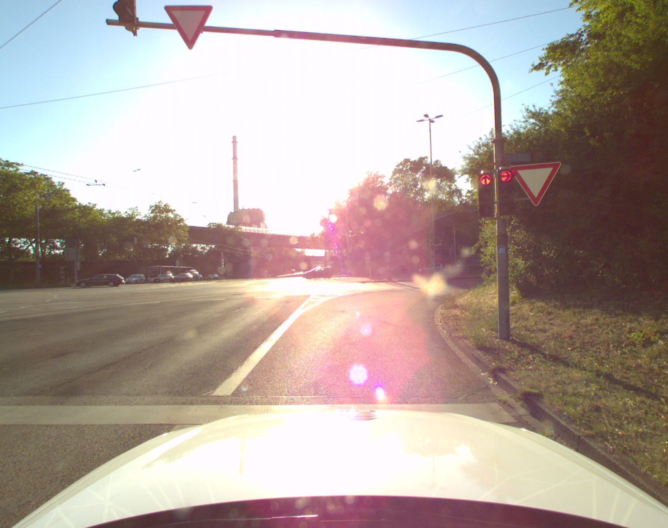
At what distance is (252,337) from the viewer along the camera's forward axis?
27.1 feet

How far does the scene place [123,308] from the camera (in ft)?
52.5

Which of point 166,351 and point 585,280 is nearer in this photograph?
point 166,351

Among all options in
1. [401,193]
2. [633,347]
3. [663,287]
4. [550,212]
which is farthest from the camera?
[401,193]

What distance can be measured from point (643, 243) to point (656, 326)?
2.24 meters

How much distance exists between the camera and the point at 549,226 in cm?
901

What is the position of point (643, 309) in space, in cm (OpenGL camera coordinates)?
(527, -77, -642)

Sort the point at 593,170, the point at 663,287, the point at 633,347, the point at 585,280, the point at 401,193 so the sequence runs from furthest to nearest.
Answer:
the point at 401,193
the point at 585,280
the point at 593,170
the point at 663,287
the point at 633,347

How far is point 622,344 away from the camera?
5.53 m

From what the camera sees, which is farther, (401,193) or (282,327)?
(401,193)

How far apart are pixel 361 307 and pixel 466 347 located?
7382mm

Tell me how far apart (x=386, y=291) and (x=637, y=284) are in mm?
14327

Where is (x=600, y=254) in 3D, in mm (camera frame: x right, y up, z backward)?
(5304, 189, -7496)

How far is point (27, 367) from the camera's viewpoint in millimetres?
6068

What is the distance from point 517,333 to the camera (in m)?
7.26

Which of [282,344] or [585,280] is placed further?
[585,280]

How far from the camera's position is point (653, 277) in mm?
6441

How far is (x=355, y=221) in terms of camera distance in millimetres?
79615

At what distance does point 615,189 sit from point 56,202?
71684 mm

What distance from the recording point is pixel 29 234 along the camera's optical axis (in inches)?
2195

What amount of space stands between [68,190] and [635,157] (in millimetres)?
83731

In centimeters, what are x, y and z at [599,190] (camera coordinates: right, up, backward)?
(533, 145, -758)

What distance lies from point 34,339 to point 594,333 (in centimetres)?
1126
